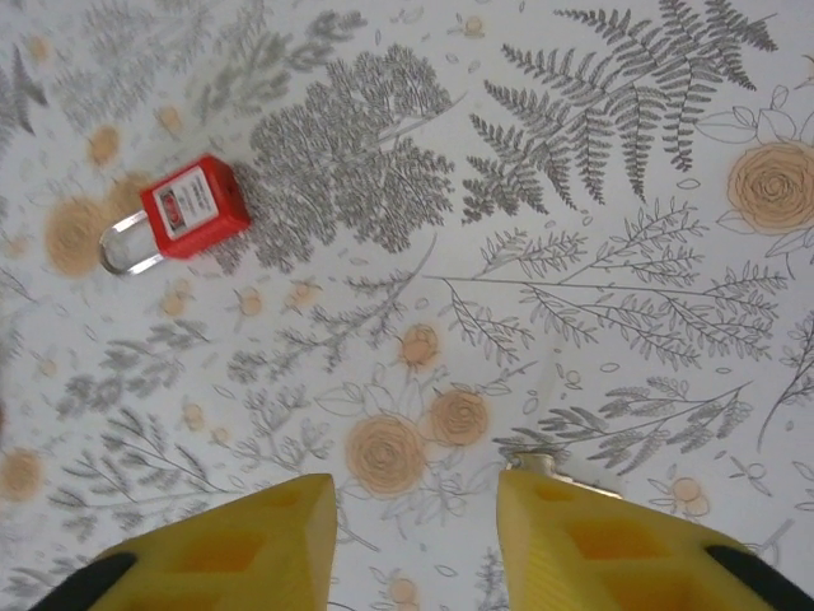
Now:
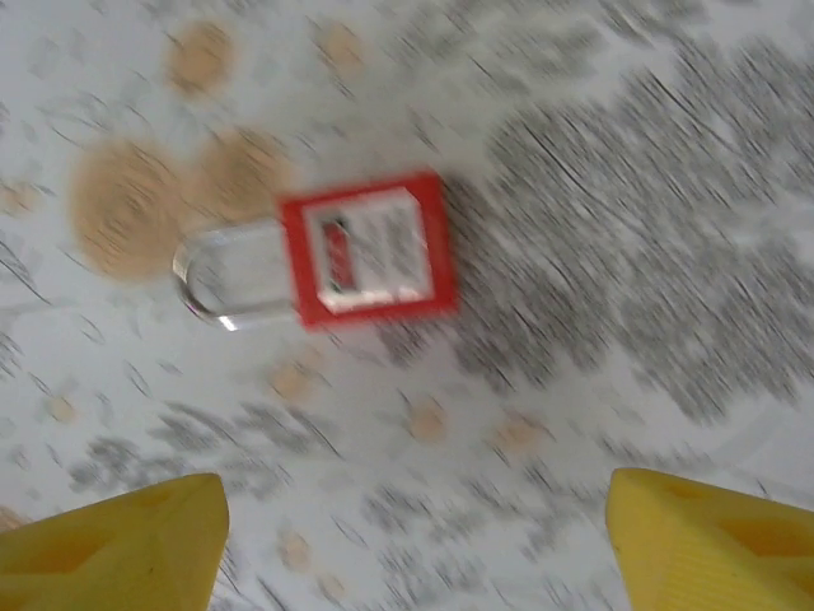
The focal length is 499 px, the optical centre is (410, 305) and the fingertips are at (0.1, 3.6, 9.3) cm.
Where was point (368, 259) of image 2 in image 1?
[185, 207]
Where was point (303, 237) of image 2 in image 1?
[154, 207]
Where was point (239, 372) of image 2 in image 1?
[146, 308]
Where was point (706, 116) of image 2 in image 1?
[348, 92]
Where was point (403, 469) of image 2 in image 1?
[245, 337]
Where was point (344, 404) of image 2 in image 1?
[205, 308]
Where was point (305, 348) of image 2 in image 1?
[180, 281]
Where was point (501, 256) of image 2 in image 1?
[270, 196]
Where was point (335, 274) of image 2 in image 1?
[171, 220]
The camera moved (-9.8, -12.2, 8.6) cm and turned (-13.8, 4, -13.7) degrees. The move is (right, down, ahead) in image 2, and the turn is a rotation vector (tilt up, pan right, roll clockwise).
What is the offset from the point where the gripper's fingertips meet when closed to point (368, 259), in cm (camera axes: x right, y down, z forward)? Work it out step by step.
Same point in image 1: (185, 207)
Lens distortion: small
Without the rotation = (185, 207) rotated by (13.8, -4, 13.7) degrees = (167, 4)
Disparity in y = 4 - 259 = -255 px
Pixels from centre = 4 - 305 = -301 px
Depth = (focal length * move down - pixels from centre * move ahead) / disparity = (499 * (-12.2) - (-301) * 8.6) / (-255) = (-6087.8 - (-2588.6)) / (-255) = -3499.2 / (-255) = 13.7 cm
Right of the camera = (x - centre x) * depth / focal length = (368 - 410) * 13.7 / 499 = -1.2 cm
Down from the camera = (y - centre y) * depth / focal length = (259 - 305) * 13.7 / 499 = -1.3 cm
From the fingertips = (right, down, depth) - fingertips = (-1.2, -1.3, 13.7) - (0.1, 3.6, 9.3) = (-1.3, -4.9, 4.4) cm
Would the fingertips close on that exact spot? no
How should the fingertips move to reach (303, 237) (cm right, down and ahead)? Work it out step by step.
Same point in image 1: (154, 207)
Lens distortion: small
Without the rotation = (154, 207) rotated by (13.8, -4, 13.7) degrees = (131, -6)
Disparity in y = -6 - 237 = -243 px
Pixels from centre = -6 - 305 = -311 px
Depth = (focal length * move down - pixels from centre * move ahead) / disparity = (499 * (-12.2) - (-311) * 8.6) / (-243) = (-6087.8 - (-2674.6)) / (-243) = -3413.2 / (-243) = 14.0 cm
Right of the camera = (x - centre x) * depth / focal length = (303 - 410) * 14.0 / 499 = -3.0 cm
Down from the camera = (y - centre y) * depth / focal length = (237 - 305) * 14.0 / 499 = -1.9 cm
From the fingertips = (right, down, depth) - fingertips = (-3.0, -1.9, 14.0) - (0.1, 3.6, 9.3) = (-3.1, -5.5, 4.7) cm
Would the fingertips close on that exact spot? no
